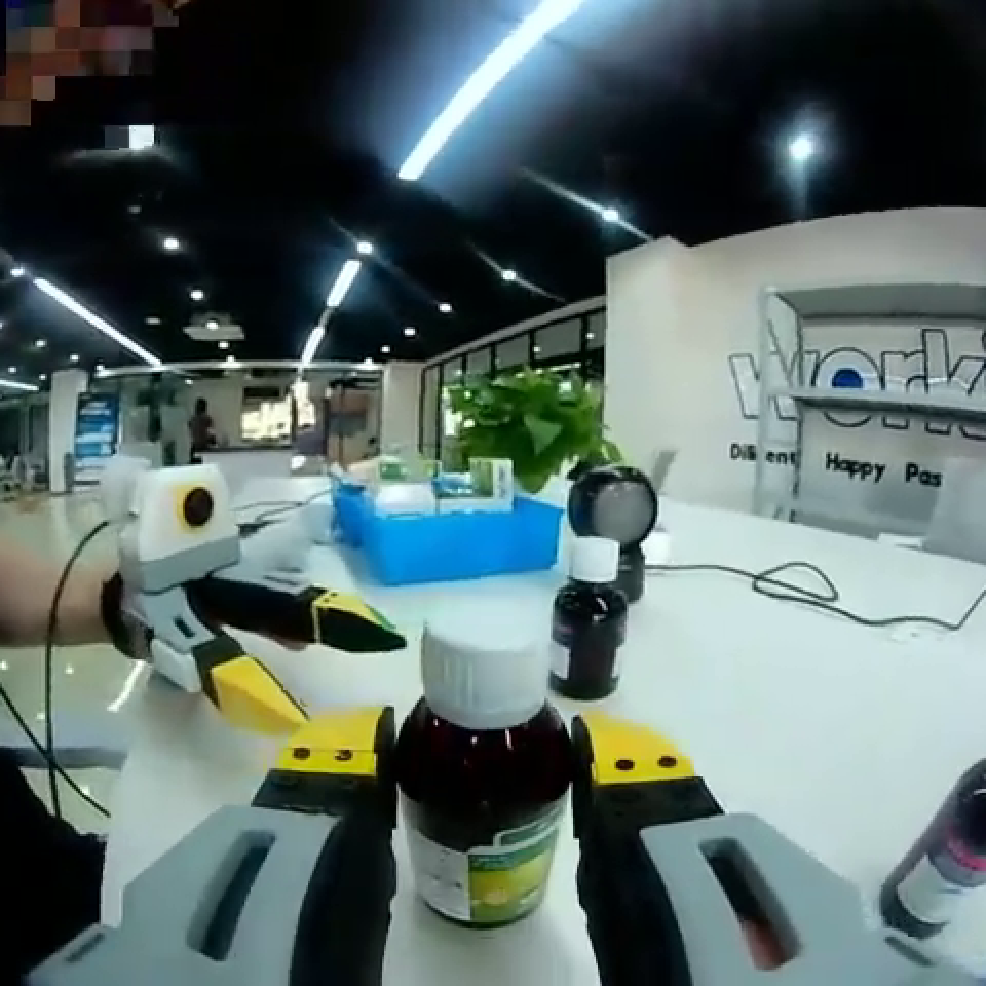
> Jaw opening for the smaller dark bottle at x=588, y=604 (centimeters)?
around 4.4 cm
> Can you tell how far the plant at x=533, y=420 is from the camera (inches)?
around 29.6 in
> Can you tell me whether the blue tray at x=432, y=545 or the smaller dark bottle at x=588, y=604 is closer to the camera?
the smaller dark bottle
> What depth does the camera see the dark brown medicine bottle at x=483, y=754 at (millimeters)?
around 83 mm
